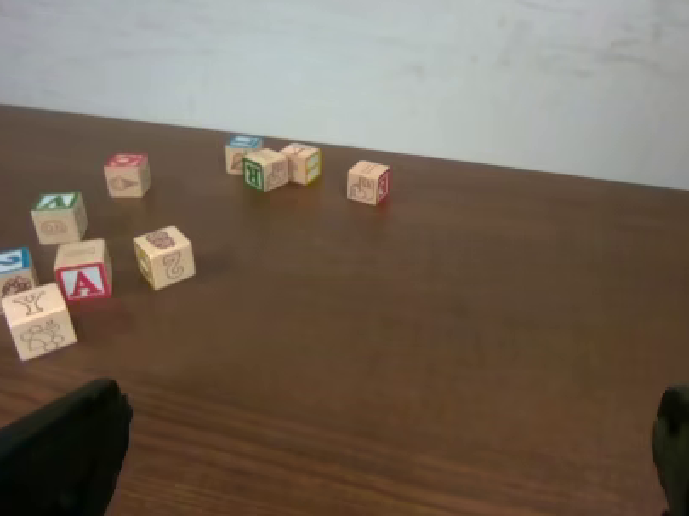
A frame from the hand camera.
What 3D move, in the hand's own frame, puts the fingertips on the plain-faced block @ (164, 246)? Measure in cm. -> 16.0 left, 11.6 down, 27.1 forward
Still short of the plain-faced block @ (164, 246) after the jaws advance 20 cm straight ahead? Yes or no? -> Yes.
